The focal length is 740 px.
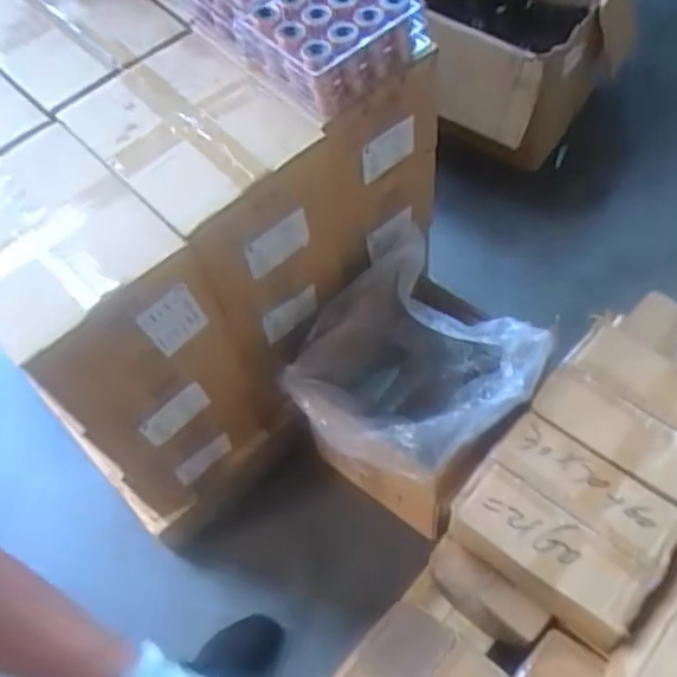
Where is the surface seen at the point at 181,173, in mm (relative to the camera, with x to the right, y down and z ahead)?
(-188, -200, 963)

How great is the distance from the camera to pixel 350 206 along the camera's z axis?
3.753 feet

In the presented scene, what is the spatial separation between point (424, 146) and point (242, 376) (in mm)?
455

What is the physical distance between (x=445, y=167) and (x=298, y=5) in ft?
2.475

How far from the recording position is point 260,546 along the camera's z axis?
1326 mm

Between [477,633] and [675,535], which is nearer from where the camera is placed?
[675,535]

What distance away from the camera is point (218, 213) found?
0.905m

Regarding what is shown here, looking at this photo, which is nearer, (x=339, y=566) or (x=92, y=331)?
(x=92, y=331)

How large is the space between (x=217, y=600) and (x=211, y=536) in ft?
0.405

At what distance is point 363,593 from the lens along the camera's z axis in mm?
1269

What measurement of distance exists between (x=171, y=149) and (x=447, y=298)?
442 millimetres

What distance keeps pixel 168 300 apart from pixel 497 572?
57.4 centimetres

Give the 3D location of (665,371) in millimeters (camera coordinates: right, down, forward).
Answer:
(471, 46, 1020)

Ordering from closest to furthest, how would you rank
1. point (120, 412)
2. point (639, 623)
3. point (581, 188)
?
point (639, 623), point (120, 412), point (581, 188)

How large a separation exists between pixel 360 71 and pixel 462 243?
69.9 centimetres

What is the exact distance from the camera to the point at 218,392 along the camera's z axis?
1.148m

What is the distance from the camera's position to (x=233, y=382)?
1173 millimetres

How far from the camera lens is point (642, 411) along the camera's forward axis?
100.8 cm

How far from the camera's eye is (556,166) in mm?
1797

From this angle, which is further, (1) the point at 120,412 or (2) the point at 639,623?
(1) the point at 120,412

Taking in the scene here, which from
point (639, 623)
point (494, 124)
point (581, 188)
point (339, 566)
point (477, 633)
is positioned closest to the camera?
point (639, 623)

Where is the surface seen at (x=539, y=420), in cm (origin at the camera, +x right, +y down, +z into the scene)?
(28.3, 11.6, 101.8)

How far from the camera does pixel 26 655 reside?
0.453m
